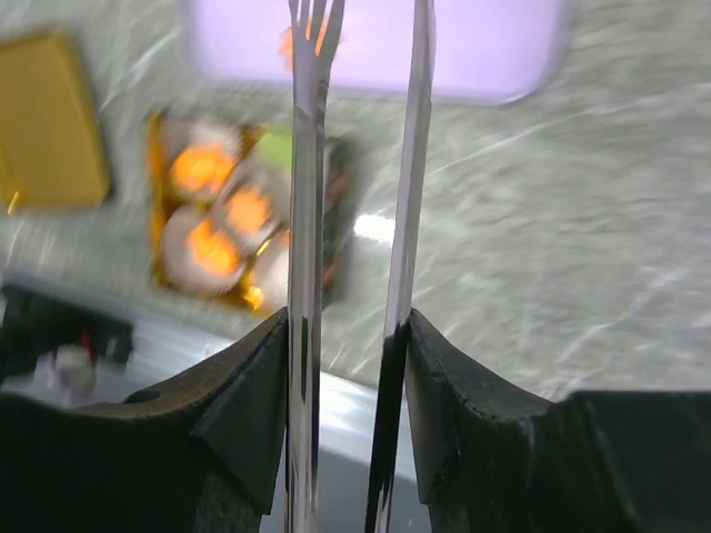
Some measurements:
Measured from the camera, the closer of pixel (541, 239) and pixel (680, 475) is pixel (680, 475).
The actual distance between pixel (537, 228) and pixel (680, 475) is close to 13 inches.
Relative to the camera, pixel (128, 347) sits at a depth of 21 inches.
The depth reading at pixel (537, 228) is 14 inches.
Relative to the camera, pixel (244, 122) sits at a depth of 16 inches.
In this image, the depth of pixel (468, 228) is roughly 14 inches.
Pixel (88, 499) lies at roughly 2 inches from the camera.
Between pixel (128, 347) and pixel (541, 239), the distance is 19 inches.
